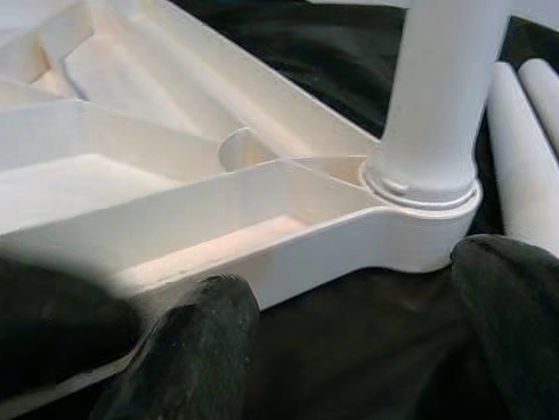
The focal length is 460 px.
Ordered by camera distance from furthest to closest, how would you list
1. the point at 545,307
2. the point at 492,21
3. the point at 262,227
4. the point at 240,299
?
the point at 262,227, the point at 492,21, the point at 240,299, the point at 545,307

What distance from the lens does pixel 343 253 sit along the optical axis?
163 millimetres

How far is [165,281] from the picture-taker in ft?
0.415

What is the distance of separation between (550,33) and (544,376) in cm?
48.0

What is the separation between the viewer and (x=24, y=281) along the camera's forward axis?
0.091 meters

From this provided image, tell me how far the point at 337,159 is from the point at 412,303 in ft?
0.211

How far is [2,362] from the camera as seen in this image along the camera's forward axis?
8.4 centimetres

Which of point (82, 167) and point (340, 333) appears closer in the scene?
point (340, 333)

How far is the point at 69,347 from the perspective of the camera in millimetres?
91

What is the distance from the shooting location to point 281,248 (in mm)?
145

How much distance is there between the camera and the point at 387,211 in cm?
15.9

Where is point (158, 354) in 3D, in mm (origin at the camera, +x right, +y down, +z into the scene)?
(-17, 21, 67)

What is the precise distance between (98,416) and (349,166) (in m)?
0.143

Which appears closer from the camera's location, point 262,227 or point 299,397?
point 299,397

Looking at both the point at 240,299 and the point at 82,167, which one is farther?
the point at 82,167

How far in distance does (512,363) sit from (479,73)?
0.098 meters

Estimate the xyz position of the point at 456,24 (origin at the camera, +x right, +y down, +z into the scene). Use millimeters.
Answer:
(51, -53, 130)

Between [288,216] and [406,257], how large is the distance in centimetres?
5.0

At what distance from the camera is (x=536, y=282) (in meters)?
0.069

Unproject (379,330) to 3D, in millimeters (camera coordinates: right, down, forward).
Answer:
(34, 40, 152)

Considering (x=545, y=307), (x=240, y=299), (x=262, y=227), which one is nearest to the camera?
(x=545, y=307)

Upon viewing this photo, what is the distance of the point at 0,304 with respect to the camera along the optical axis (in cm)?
8.5
